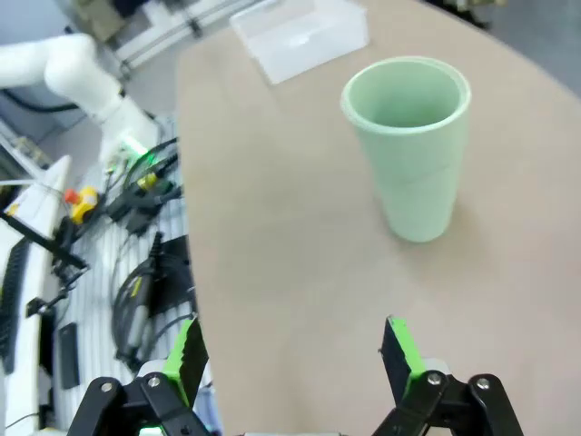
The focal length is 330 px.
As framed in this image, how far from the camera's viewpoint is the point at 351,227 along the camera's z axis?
347mm

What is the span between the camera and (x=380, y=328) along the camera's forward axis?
283mm

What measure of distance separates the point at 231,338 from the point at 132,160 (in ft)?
2.116

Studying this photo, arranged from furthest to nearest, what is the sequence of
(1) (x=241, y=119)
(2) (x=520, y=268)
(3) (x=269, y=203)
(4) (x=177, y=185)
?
1. (4) (x=177, y=185)
2. (1) (x=241, y=119)
3. (3) (x=269, y=203)
4. (2) (x=520, y=268)

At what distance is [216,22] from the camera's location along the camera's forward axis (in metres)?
3.140

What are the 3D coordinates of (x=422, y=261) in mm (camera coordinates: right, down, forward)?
(125, 29, 301)

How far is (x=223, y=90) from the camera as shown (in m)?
0.596

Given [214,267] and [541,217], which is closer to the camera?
[541,217]

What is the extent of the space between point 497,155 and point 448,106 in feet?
0.521

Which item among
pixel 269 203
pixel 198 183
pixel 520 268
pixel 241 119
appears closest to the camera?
pixel 520 268

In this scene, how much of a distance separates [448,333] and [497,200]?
0.499 feet

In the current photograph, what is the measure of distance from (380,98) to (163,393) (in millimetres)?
247

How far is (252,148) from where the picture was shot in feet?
1.536

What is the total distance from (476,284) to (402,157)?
6.01 inches

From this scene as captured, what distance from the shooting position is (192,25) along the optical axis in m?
3.083

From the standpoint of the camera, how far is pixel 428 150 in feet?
0.636

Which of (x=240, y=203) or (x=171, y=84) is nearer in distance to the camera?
(x=240, y=203)

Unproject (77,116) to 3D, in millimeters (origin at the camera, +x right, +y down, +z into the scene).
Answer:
(-2597, -1378, 3255)

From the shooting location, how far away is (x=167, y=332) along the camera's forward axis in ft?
1.743

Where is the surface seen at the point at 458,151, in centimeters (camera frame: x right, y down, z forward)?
(11.8, -5.6, 21.0)

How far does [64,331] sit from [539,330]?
0.833m

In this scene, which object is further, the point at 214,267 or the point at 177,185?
the point at 177,185

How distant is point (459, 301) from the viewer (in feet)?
0.881
